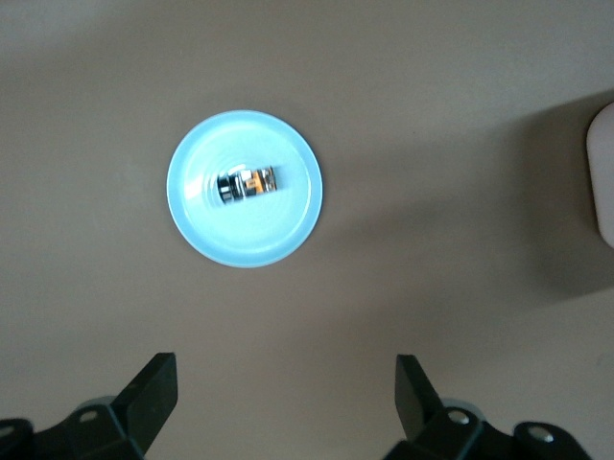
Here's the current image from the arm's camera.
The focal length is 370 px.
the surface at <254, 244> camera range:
47.0 cm
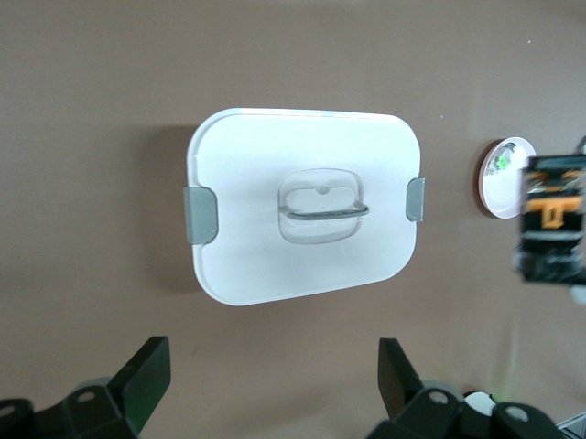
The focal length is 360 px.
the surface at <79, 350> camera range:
51.4 cm
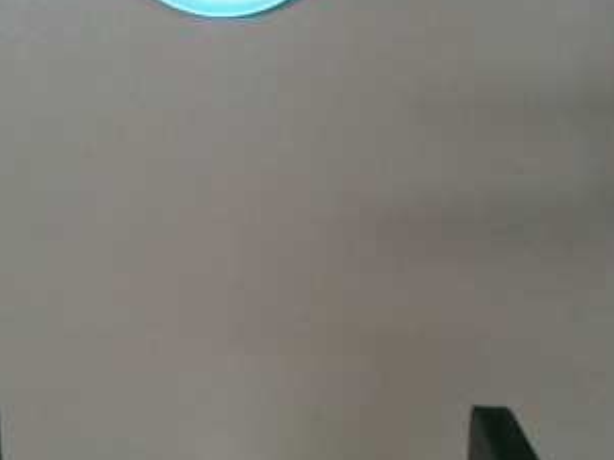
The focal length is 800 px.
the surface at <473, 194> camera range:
62.8 cm
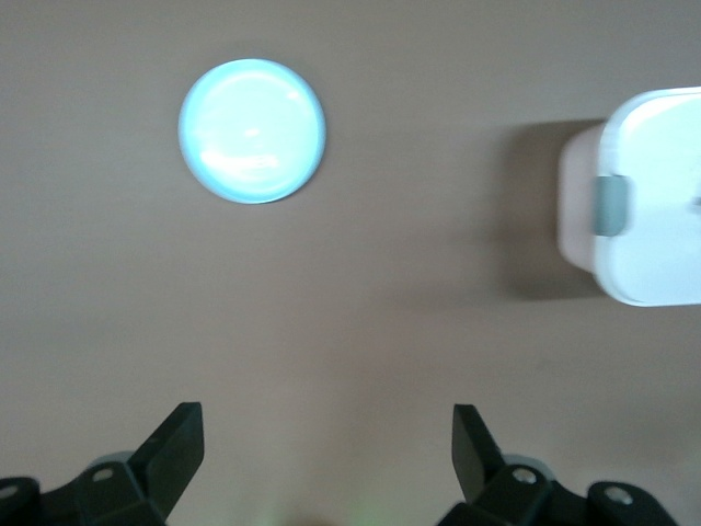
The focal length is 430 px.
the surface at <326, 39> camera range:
56.4 cm
